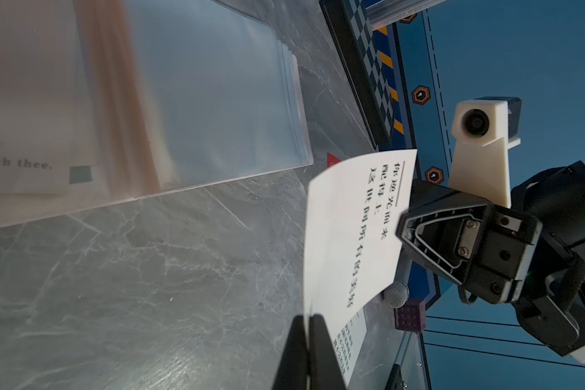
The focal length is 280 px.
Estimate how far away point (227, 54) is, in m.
0.250
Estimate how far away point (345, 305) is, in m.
0.145
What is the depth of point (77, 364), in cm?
14.8
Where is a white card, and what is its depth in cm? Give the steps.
Position in the image: (358, 196)
Edge pixels: (337, 334), (364, 155)
Apparent size = √((364 - 337)² + (334 - 155)²) = 181 px
Physical size ≈ 8.5 cm
Depth = focal length · physical size / apparent size = 280 · 8.5 / 181 = 13.1 cm
